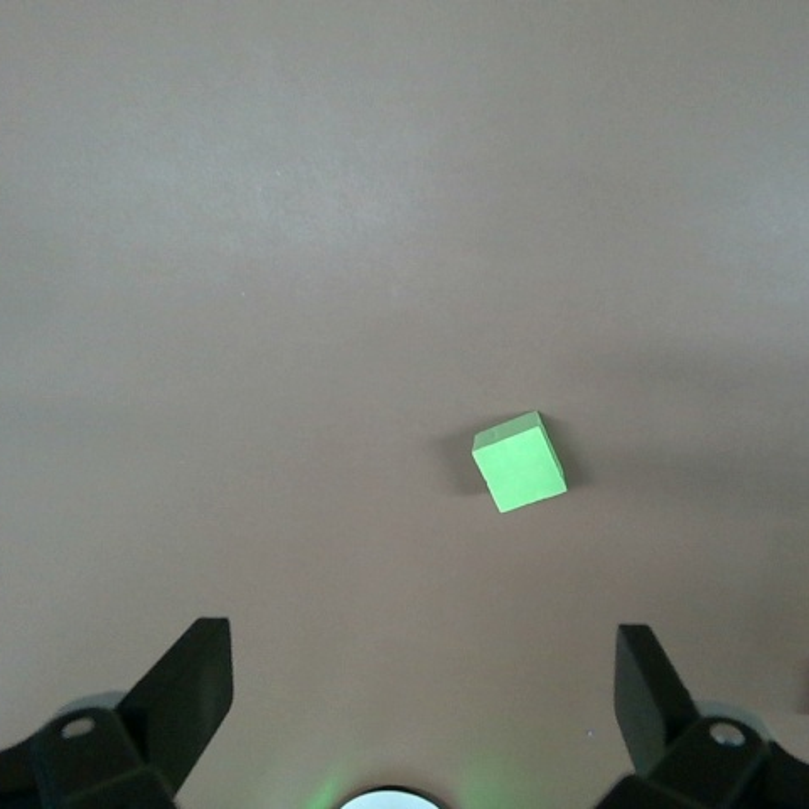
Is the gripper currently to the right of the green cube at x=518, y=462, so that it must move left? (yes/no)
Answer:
No.
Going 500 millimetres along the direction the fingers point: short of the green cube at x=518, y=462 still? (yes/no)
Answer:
No.
